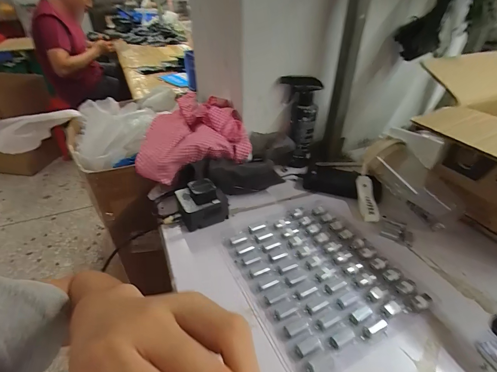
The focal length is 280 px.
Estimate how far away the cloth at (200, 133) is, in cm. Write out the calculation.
Edge pixels: (135, 166), (246, 130)
True size ~ 26.3 cm
Apparent size = sqrt((246 - 135)**2 + (166 - 130)**2) = 117 px
Depth = focal length * true size / apparent size = 280 * 26.3 / 117 = 62.9 cm
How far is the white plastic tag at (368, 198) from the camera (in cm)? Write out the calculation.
Edge pixels: (360, 175), (372, 222)
True size ~ 9.4 cm
Apparent size = sqrt((372 - 360)**2 + (222 - 175)**2) = 49 px
Depth = focal length * true size / apparent size = 280 * 9.4 / 49 = 53.7 cm
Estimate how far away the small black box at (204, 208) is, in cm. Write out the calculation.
Edge pixels: (179, 212), (226, 196)
True size ~ 9.0 cm
Apparent size = sqrt((226 - 179)**2 + (212 - 196)**2) = 50 px
Depth = focal length * true size / apparent size = 280 * 9.0 / 50 = 50.4 cm
